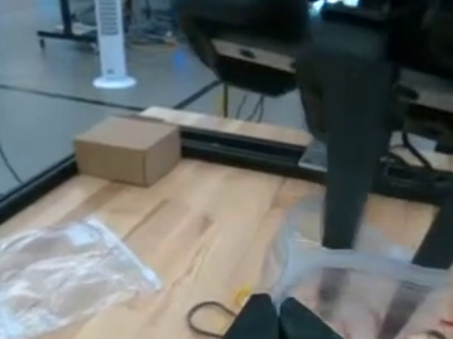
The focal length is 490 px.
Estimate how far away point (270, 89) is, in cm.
20.2
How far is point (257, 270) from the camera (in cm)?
49.6
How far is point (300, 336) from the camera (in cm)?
8.3
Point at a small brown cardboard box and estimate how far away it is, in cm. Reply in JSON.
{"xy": [128, 149], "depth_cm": 62.2}
